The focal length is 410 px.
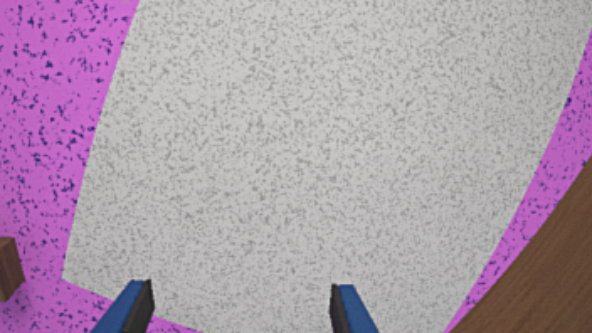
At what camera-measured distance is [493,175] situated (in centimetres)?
21.0

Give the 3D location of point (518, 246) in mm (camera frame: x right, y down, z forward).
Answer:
(138, 49, 226)

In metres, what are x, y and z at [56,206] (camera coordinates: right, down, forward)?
(-0.125, 0.021, 0.189)

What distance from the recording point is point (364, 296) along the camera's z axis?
0.222 metres

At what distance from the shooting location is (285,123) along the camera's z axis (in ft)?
0.623

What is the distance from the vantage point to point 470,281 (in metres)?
0.228

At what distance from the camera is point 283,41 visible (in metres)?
0.179

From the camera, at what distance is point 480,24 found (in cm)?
18.6

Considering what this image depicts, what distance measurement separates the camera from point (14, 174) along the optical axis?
0.181m

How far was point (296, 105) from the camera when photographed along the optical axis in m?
0.188

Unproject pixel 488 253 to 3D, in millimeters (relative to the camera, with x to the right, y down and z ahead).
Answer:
(115, 51, 224)

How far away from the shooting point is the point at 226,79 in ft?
0.595

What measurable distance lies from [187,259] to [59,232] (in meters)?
0.072
